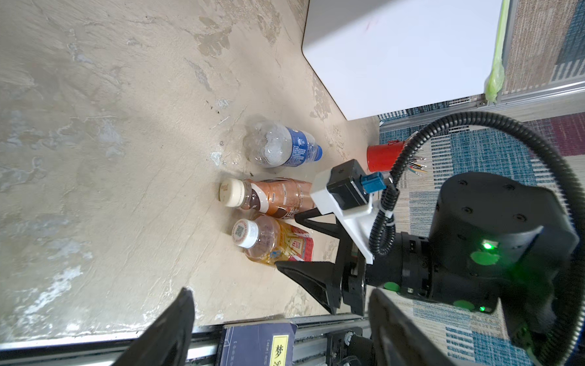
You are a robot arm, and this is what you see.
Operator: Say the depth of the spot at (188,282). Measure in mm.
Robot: Roughly 234 mm
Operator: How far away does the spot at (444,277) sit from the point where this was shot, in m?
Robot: Roughly 0.208 m
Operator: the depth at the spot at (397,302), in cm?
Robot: Roughly 78.3 cm
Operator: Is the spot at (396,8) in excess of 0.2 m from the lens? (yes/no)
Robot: Yes
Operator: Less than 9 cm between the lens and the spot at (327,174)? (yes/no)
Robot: No
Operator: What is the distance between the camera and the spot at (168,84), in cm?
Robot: Roughly 22.4 cm
